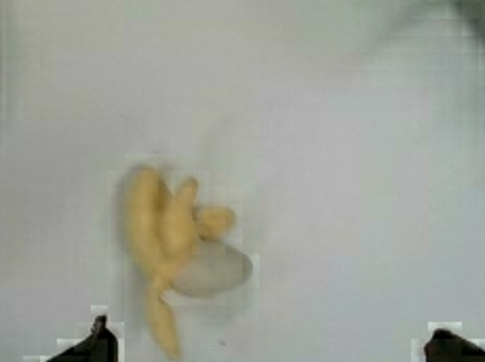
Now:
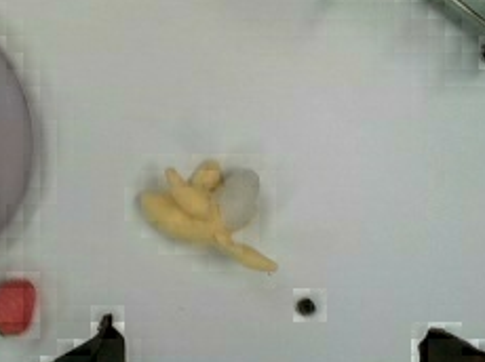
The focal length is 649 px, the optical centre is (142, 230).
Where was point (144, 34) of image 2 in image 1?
out of view
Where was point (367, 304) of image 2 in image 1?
out of view
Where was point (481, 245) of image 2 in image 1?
out of view
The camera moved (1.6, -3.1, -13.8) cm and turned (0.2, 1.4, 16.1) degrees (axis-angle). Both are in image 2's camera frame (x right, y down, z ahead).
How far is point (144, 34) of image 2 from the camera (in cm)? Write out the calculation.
In image 1: out of view, so can't triangulate
Depth by eye ≈ 60.3 cm
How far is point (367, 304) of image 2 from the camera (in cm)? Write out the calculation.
In image 1: out of view, so can't triangulate
Depth by eye ≈ 59.1 cm
